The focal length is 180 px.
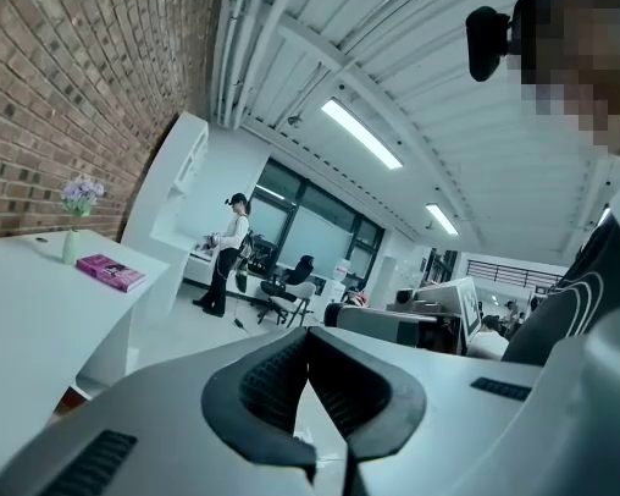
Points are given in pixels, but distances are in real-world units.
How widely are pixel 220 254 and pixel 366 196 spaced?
3.437 meters

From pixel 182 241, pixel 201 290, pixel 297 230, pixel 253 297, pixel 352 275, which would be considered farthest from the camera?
pixel 352 275

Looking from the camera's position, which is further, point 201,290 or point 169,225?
point 201,290

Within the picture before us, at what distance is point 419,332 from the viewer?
0.123 metres

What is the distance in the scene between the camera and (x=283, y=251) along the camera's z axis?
3815 millimetres

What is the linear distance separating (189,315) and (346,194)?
3708mm

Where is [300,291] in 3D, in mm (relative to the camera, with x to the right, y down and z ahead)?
(-134, 645, 2696)

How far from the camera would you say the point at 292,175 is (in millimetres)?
3771

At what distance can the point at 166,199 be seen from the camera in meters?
1.898

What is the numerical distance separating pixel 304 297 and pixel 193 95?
277.8cm

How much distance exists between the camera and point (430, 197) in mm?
3139

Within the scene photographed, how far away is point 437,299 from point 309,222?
394.1 centimetres

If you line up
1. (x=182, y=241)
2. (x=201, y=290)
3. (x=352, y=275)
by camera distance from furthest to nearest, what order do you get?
(x=352, y=275), (x=201, y=290), (x=182, y=241)

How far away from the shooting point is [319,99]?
2010 millimetres

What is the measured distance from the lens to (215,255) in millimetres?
2218

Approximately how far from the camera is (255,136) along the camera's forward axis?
9.578ft

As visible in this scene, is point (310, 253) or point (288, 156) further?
point (310, 253)

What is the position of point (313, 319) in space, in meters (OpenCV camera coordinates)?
(0.065, 1.456, 3.626)

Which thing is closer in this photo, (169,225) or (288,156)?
(169,225)

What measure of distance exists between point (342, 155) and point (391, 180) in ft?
3.417

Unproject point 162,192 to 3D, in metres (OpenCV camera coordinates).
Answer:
(-1.327, -0.491, 1.351)

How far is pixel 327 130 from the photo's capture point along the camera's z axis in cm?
259.5

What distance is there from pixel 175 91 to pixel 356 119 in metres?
1.760
